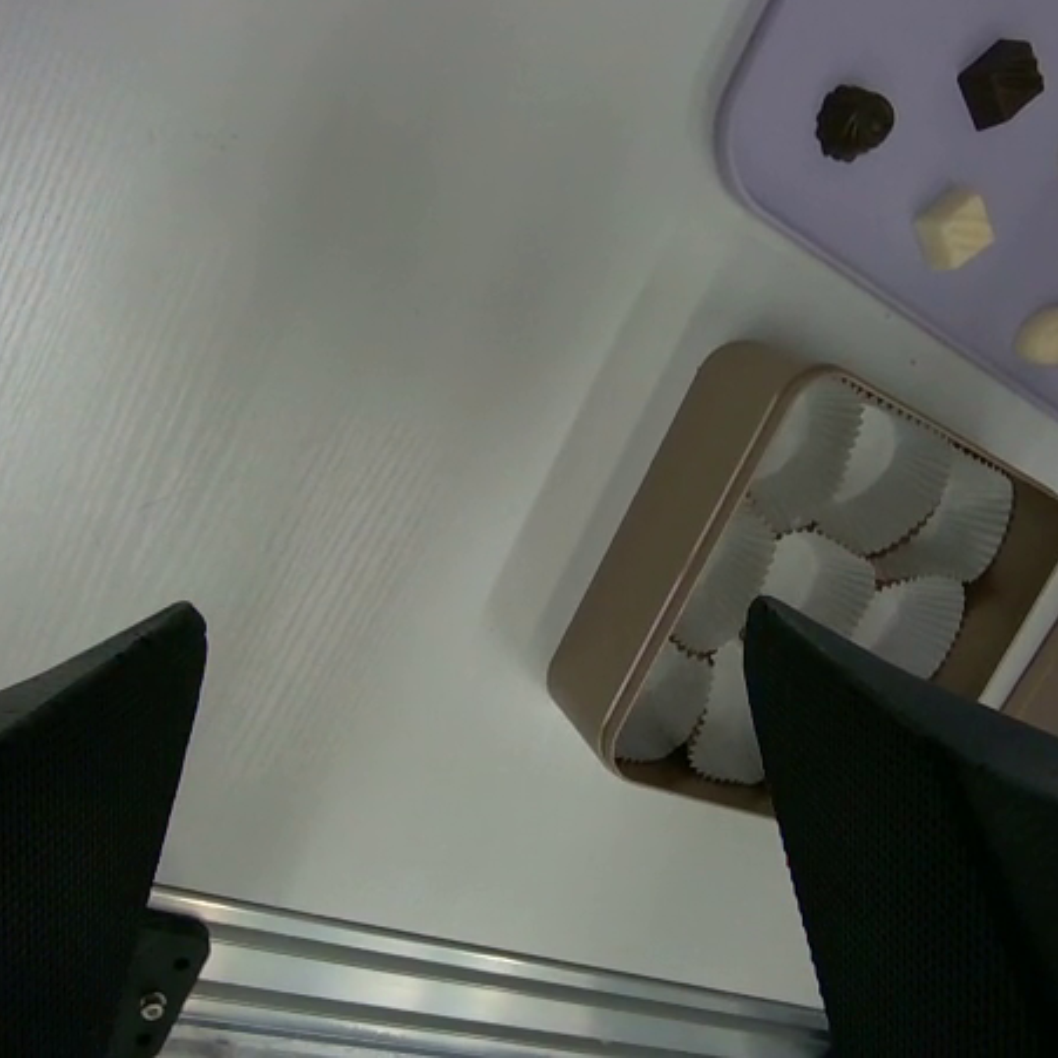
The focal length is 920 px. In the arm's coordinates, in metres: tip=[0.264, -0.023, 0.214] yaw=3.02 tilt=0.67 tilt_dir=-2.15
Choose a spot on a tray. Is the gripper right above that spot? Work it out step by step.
Tray: at (887, 12)
Spot straight below the gripper: (286, 398)
Error right in the picture ~ 0.245 m
Error up in the picture ~ 0.142 m
Picture right, in the arm's axes = (cos(yaw), sin(yaw)) = (cos(3.02), sin(3.02)) = (-0.993, 0.121)
Picture up, in the arm's axes = (-sin(yaw), cos(yaw)) = (-0.121, -0.993)
Move = error right * picture right + error up * picture up = 0.245 * (-0.993, 0.121) + 0.142 * (-0.121, -0.993) = (-0.260, -0.111) m
New position = tip + move = (0.264, -0.023) + (-0.260, -0.111) = (0.004, -0.134) m
Distance to move = sqrt((-0.260)**2 + (-0.111)**2) = 0.283 m
Lined up (within 0.02 m)? 0.283 >= 0.02, so no
